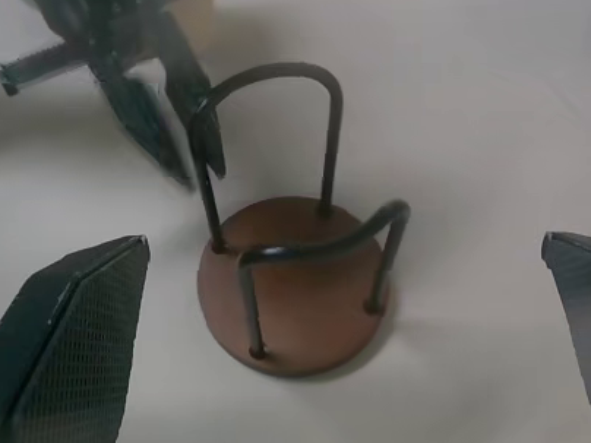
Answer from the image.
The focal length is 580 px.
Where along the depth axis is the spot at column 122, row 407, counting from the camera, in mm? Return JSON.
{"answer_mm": 85}
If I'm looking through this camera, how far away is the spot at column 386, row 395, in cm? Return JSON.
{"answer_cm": 28.6}
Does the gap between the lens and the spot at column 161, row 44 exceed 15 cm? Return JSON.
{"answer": true}
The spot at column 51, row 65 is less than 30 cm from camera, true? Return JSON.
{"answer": true}
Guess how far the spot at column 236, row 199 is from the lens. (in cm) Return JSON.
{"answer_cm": 33.2}
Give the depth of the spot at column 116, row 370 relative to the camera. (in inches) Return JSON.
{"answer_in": 3.3}
